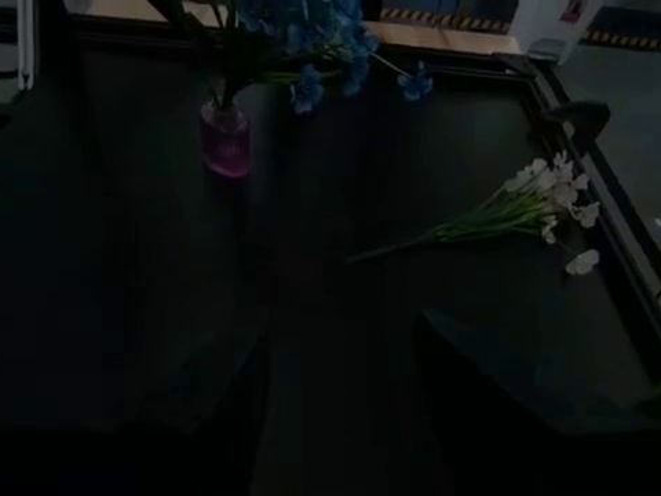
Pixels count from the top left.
How far is the spot at pixel (598, 157) from me, looking through this camera, in centimeters? Tell me briefly. -> The depth of the spot at pixel (598, 157) is 212.9 centimetres.
What's the depth of the spot at pixel (426, 171) in this frame, in centimeters? Use a full sentence. -> The z-distance from the camera to the spot at pixel (426, 171) is 58.6 centimetres.
From where the camera stands, is the spot at pixel (614, 90) or the spot at pixel (128, 51) closer? Use a full sentence. -> Of the spot at pixel (614, 90) and the spot at pixel (128, 51), the one in front from the camera's view is the spot at pixel (128, 51).
Camera distance of the spot at pixel (176, 88), in centimeters? Use a full sentence. -> The spot at pixel (176, 88) is at a depth of 62.4 centimetres.
What depth would a depth sensor at the camera report for the spot at pixel (519, 149), in centimeters? Tell me briefly. -> The depth of the spot at pixel (519, 149) is 64.2 centimetres.
Depth of the spot at pixel (113, 199) from the viewer, in centimeters? Use a full sentence. -> Seen from the camera, the spot at pixel (113, 199) lies at a depth of 48.2 centimetres.
Any idea how far the spot at pixel (614, 90) is from the spot at pixel (426, 171), in centimeters? Use a full sentence. -> Between the spot at pixel (614, 90) and the spot at pixel (426, 171), the distance is 255.2 centimetres.
